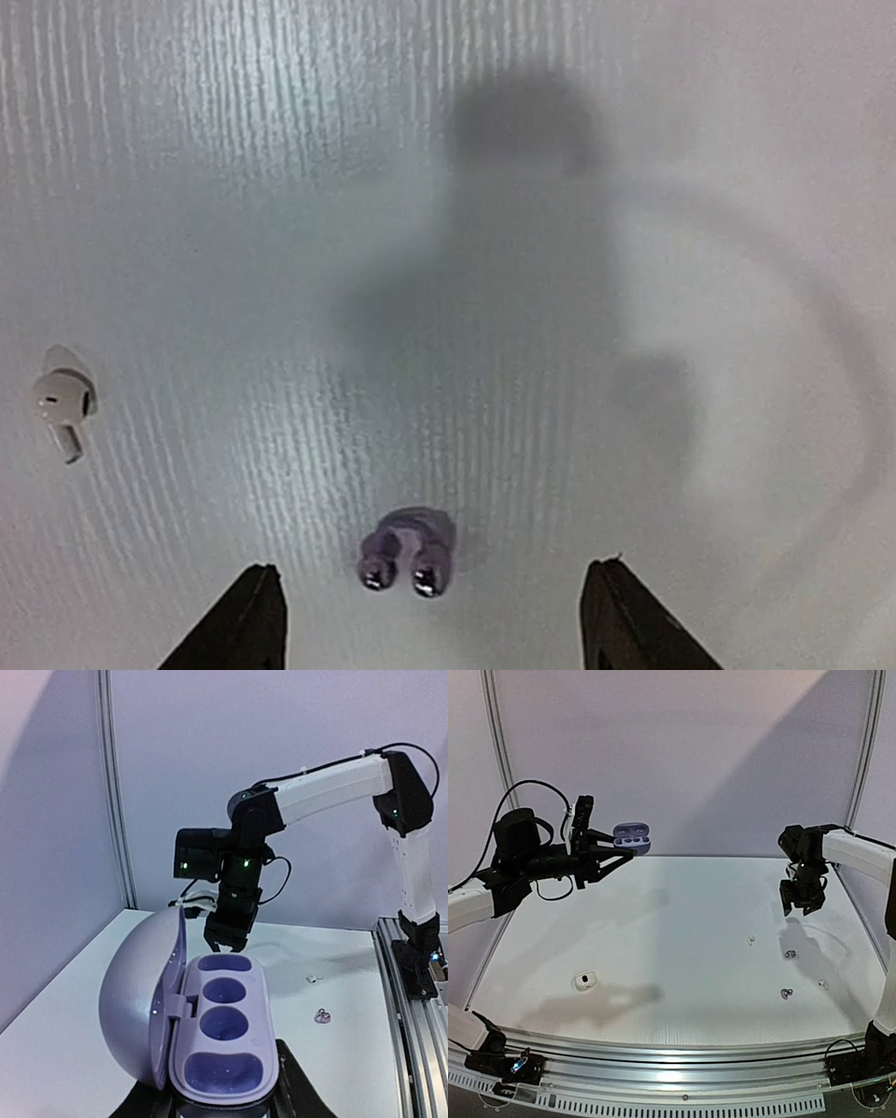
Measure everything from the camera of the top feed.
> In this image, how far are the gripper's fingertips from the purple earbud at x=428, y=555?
105 millimeters.
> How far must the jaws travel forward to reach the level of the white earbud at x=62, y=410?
79 millimeters.
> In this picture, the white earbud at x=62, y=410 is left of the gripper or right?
Left.
